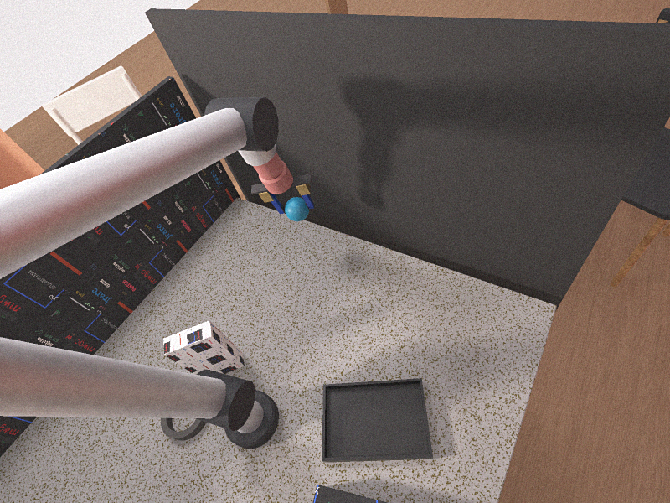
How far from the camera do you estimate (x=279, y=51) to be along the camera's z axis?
2.382 ft

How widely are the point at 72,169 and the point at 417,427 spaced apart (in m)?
0.697

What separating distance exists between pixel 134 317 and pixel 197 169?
708 millimetres

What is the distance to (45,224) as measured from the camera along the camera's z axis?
322 millimetres

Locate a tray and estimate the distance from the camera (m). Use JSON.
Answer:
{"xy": [375, 422], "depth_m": 0.744}

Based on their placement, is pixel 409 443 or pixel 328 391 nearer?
pixel 409 443

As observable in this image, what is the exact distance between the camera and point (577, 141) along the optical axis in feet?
1.837

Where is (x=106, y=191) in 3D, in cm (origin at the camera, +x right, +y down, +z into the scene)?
(-23.1, -6.0, 37.3)

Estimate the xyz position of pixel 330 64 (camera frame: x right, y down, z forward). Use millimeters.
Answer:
(-9, -348, 686)

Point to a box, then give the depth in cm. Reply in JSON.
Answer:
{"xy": [203, 350], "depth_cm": 76.9}

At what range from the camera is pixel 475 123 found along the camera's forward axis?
0.626 meters

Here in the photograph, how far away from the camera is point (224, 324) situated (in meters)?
0.957

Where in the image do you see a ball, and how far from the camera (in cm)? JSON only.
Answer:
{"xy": [296, 209], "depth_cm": 83.4}

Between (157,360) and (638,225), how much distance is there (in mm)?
2059

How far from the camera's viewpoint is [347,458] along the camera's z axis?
2.294 feet

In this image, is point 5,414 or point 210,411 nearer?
point 5,414

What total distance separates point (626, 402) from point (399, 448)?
1.107 metres

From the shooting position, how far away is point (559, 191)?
642 millimetres

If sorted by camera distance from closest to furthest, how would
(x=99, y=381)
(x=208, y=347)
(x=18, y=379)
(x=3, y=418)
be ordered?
1. (x=18, y=379)
2. (x=99, y=381)
3. (x=208, y=347)
4. (x=3, y=418)

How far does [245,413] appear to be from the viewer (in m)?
0.664
